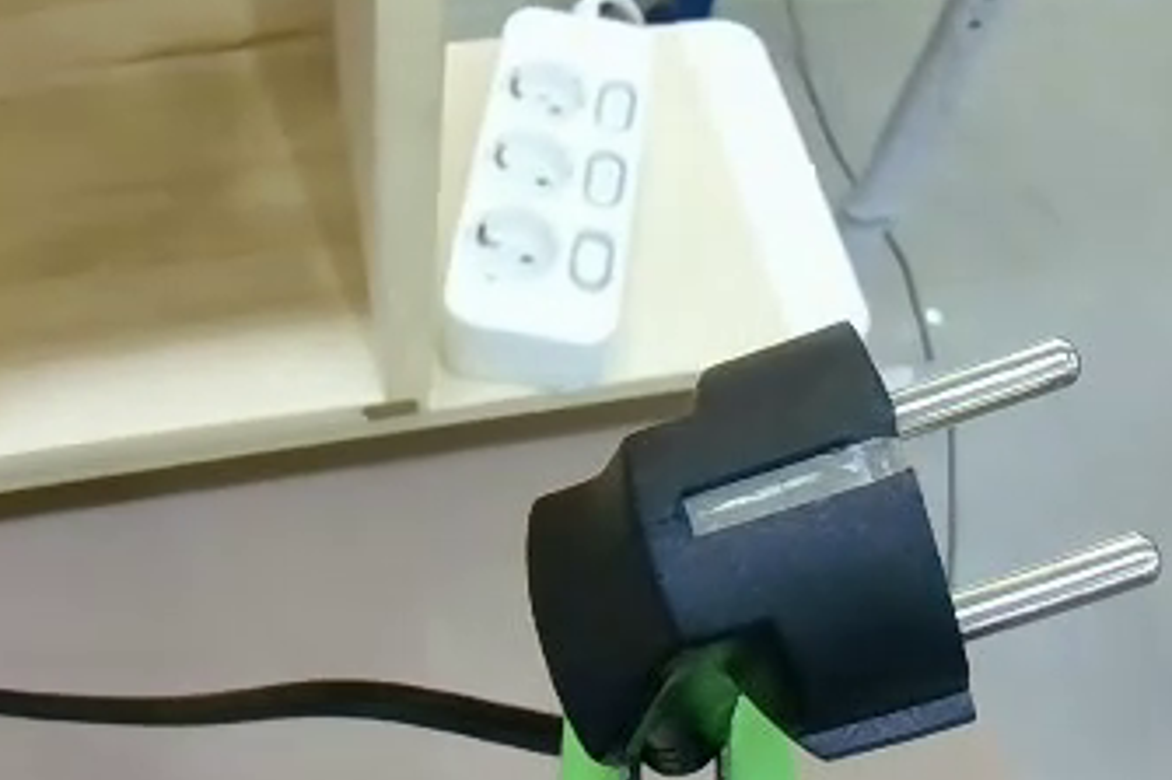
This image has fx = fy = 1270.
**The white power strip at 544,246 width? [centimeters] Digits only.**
6.9

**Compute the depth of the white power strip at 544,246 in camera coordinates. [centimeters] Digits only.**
50.0

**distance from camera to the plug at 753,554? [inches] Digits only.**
4.5

